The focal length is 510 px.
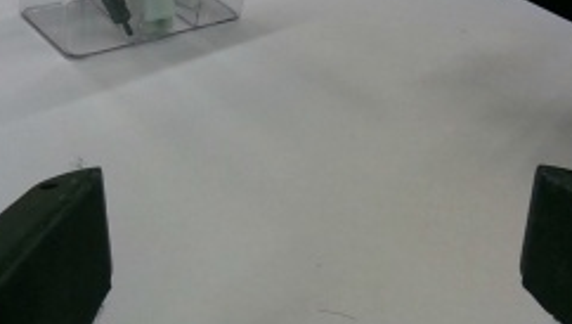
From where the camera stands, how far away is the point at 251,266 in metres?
0.197

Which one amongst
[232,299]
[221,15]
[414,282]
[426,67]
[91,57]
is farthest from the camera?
[426,67]

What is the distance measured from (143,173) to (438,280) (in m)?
0.132

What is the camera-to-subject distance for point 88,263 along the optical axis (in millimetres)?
86

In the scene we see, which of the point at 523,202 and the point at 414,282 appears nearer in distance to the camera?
the point at 414,282

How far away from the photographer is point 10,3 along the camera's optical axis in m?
0.292

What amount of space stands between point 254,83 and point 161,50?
5.7 cm

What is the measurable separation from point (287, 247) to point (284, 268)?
0.43 inches

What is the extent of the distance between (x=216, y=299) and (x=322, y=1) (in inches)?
11.40

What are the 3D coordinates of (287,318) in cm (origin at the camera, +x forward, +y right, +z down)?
(18.4, 0.0, 5.6)

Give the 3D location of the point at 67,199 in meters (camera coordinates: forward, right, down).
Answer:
(0.081, -0.035, 0.006)

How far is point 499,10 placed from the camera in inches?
19.33

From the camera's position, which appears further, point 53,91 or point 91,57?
point 91,57

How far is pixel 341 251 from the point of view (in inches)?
8.43

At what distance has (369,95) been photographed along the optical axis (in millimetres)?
314

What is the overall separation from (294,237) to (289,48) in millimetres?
161

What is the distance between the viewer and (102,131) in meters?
0.232

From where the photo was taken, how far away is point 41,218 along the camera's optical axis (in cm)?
7.5

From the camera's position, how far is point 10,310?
2.52 inches

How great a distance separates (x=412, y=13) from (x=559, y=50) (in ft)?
0.453

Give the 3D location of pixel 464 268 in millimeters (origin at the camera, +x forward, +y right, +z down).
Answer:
(224, 77, 46)

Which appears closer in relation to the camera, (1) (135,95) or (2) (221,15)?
(1) (135,95)

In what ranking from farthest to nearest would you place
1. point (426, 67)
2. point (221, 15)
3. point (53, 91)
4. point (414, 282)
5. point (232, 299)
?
point (426, 67), point (221, 15), point (53, 91), point (414, 282), point (232, 299)
